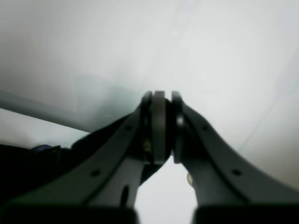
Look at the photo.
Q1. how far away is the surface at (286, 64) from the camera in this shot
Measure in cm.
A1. The camera is 46.5 centimetres from the surface at (286, 64).

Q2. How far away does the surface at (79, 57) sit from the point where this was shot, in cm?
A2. I'd estimate 52.6 centimetres.

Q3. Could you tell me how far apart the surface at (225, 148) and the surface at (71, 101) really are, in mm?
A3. Around 637 millimetres.

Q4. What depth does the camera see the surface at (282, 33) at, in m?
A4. The depth is 0.420 metres.

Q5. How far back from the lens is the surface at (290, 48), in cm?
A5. The surface at (290, 48) sits about 43.8 centimetres away.

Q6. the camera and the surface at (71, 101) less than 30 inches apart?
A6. yes

